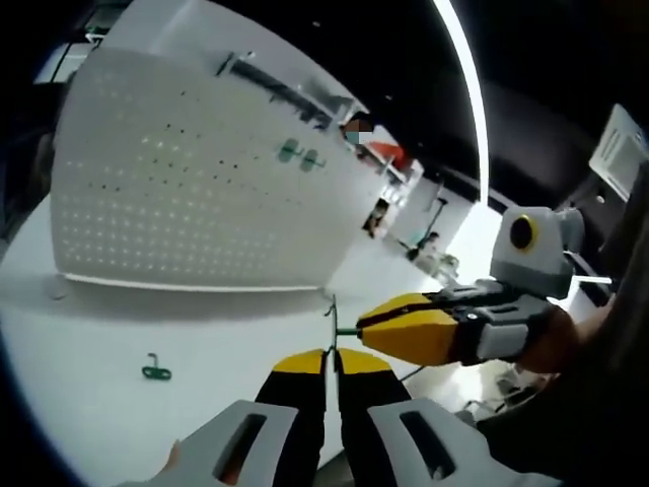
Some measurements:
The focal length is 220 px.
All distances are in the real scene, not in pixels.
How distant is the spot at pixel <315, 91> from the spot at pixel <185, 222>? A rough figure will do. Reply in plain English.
My estimate is 3.2m.
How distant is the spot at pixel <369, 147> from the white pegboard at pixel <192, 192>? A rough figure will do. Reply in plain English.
My estimate is 3.6m.
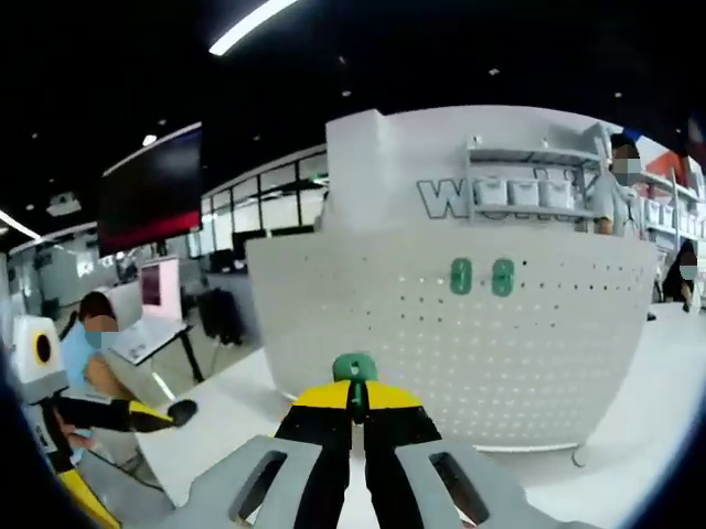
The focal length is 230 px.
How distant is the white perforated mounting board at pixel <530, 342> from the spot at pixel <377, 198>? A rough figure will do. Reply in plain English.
My estimate is 2.6m.
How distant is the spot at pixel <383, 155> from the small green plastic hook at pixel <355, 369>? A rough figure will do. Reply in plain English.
My estimate is 2.8m.
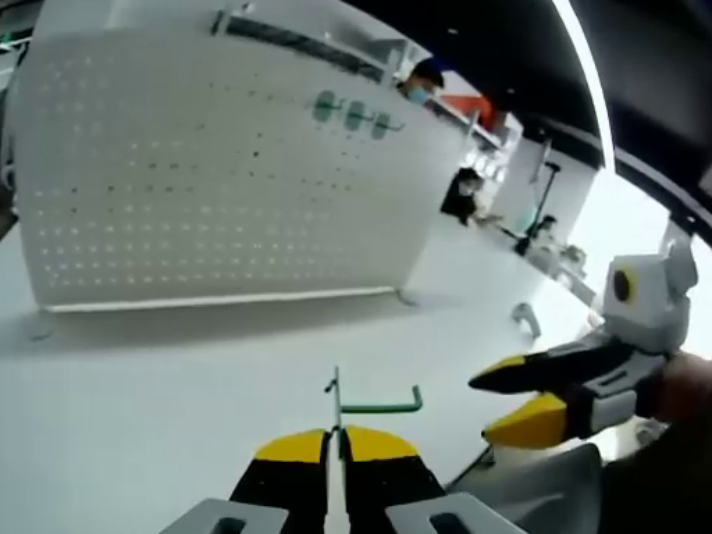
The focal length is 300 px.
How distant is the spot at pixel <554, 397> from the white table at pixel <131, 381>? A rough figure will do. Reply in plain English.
My estimate is 0.4m.
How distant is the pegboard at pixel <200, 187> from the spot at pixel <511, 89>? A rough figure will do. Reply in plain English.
My estimate is 4.5m.
